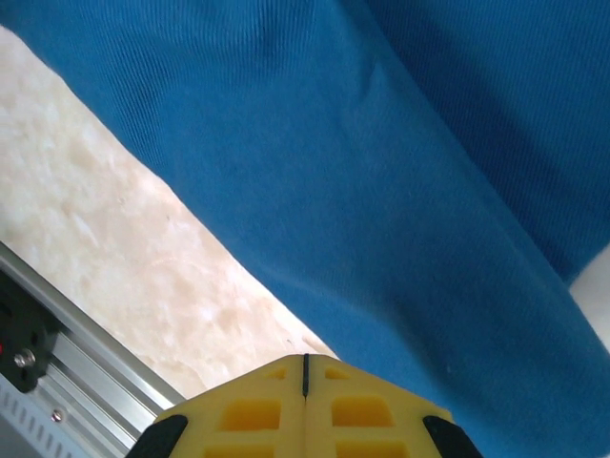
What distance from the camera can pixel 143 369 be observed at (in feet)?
0.811

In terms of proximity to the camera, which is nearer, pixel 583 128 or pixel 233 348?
pixel 583 128

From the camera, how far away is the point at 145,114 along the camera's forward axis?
0.488 feet

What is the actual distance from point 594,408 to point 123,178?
0.834ft

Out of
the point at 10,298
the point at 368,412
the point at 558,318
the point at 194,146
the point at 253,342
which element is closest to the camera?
the point at 368,412

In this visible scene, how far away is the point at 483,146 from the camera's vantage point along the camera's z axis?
15.1 cm

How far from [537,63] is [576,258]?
0.251 ft

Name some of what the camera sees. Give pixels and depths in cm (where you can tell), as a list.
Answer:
- rail (57, 372): 28.2 cm
- blue cloth (400, 162)

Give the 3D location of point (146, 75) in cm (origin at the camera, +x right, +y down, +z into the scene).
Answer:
(-5.9, -5.9, 13.9)

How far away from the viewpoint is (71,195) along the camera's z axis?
0.252m

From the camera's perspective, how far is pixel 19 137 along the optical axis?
26.4cm

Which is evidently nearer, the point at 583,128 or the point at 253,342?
the point at 583,128

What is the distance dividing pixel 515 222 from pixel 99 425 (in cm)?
30.0

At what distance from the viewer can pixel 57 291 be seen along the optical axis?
0.888ft

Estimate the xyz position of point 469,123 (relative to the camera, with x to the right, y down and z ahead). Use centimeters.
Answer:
(6.7, -4.5, 15.2)

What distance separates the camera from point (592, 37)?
131 millimetres

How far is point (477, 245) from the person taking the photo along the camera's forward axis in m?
0.125

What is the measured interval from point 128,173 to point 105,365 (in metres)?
0.137
